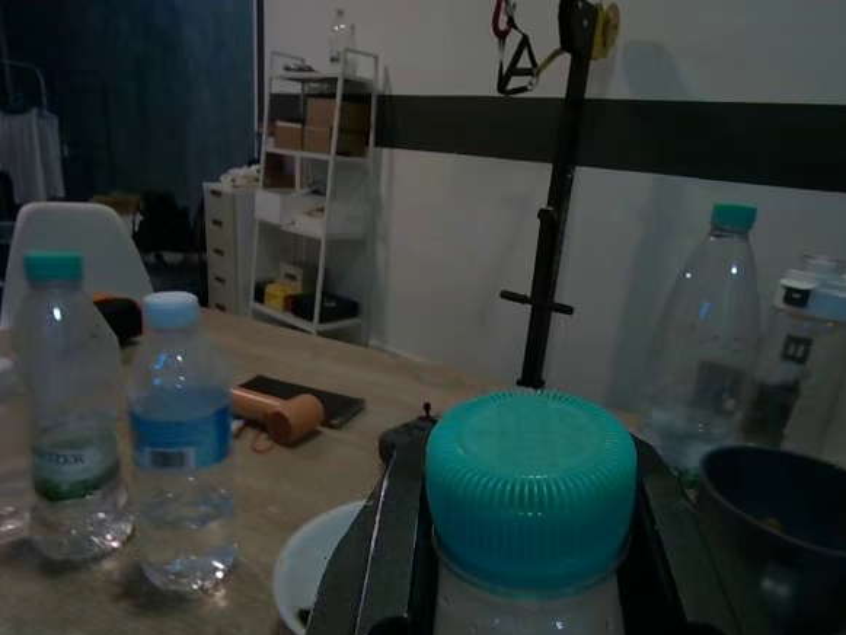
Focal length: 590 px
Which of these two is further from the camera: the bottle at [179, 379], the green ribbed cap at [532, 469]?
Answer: bottle
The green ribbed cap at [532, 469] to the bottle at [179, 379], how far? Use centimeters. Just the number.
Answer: 31.9
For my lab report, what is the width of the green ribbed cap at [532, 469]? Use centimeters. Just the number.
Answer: 2.6
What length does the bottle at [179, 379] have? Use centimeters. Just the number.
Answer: 18.8
